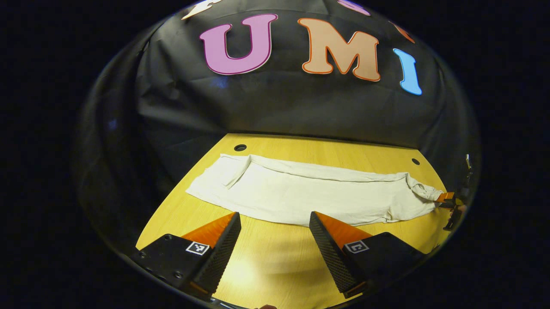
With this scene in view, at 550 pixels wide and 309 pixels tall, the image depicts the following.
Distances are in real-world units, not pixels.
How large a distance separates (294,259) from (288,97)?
539mm

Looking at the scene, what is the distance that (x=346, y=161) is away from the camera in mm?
444

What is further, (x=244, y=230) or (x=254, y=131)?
(x=254, y=131)

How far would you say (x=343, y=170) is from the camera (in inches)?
15.62

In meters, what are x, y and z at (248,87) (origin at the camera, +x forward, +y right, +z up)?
(0.447, -0.098, 0.296)

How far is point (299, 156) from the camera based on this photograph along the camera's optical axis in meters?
0.491

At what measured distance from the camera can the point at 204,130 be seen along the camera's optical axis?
64.4 centimetres

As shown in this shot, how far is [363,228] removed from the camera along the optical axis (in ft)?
0.741

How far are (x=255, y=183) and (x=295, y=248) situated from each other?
231 millimetres

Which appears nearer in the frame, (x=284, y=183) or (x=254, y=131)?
(x=284, y=183)

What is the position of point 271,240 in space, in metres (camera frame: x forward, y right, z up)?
(0.235, -0.006, -0.197)

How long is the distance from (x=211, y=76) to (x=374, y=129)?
2.363ft

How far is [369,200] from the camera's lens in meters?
0.284

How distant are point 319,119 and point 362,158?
239 millimetres

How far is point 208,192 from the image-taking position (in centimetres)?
36.0

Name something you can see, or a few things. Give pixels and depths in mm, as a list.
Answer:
- trousers [300,195]: 336 mm

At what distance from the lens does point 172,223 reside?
0.259 metres

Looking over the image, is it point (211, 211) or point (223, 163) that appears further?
point (223, 163)
